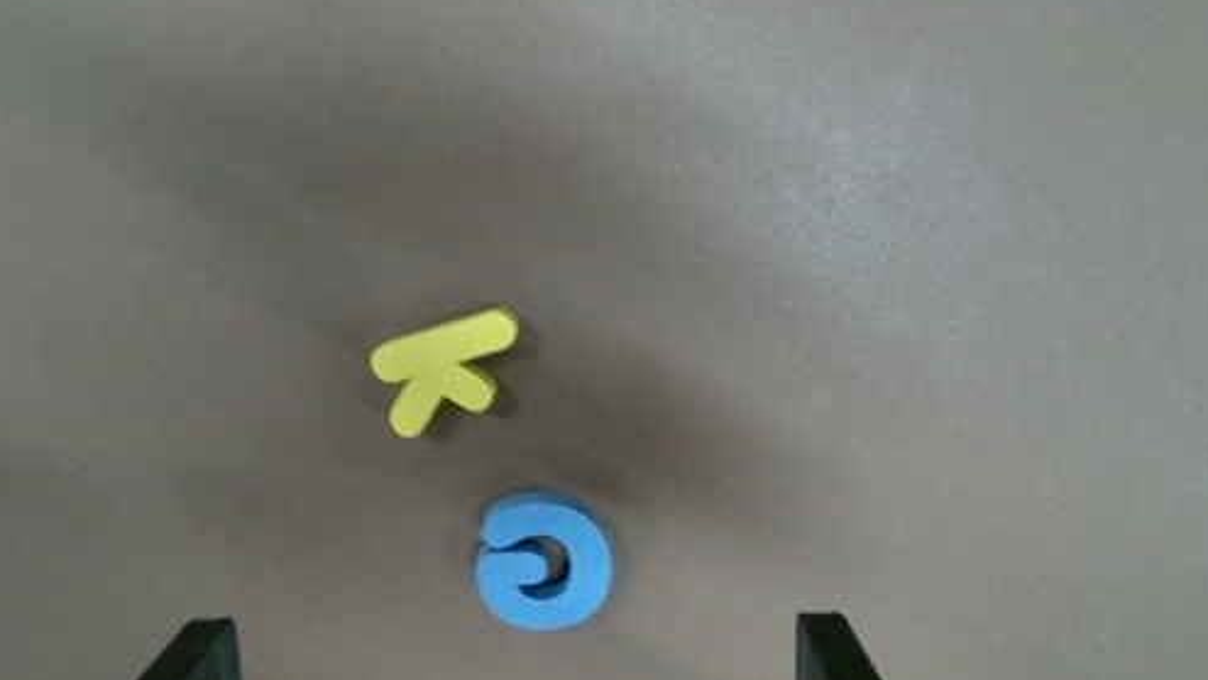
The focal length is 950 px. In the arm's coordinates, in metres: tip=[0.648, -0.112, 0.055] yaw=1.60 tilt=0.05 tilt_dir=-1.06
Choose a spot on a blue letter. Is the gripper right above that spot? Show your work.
Blue letter: at (544, 561)
Spot straight below the gripper: (542, 516)
Offset right in the picture ≈ 0.000 m
Offset up in the picture ≈ -0.011 m
Picture right, in the arm's axes = (cos(yaw), sin(yaw)) = (cos(1.60), sin(1.60)) = (-0.029, 1.000)
Picture up, in the arm's axes = (-sin(yaw), cos(yaw)) = (-1.000, -0.029)
Move = offset right × picture right + offset up × picture up = 0.000 × (-0.029, 1.000) + (-0.011) × (-1.000, -0.029) = (0.011, 0.000) m
New position = tip + move = (0.648, -0.112) + (0.011, 0.000) = (0.659, -0.112) m
Length of the move = √(0.011² + 0.000²) = 0.011 m
Lined up (within 0.02 m)? 0.011 < 0.02, so yes
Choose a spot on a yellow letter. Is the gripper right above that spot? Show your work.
Yellow letter: at (446, 368)
Spot straight below the gripper: (542, 516)
Offset right in the picture ≈ -0.021 m
Offset up in the picture ≈ 0.035 m
Picture right, in the arm's axes = (cos(yaw), sin(yaw)) = (cos(1.60), sin(1.60)) = (-0.029, 1.000)
Picture up, in the arm's axes = (-sin(yaw), cos(yaw)) = (-1.000, -0.029)
Move = offset right × picture right + offset up × picture up = -0.021 × (-0.029, 1.000) + 0.035 × (-1.000, -0.029) = (-0.034, -0.022) m
New position = tip + move = (0.648, -0.112) + (-0.034, -0.022) = (0.614, -0.134) m
Length of the move = √((-0.034)² + (-0.022)²) = 0.040 m
Lined up (within 0.02 m)? 0.040 ≥ 0.02, so no
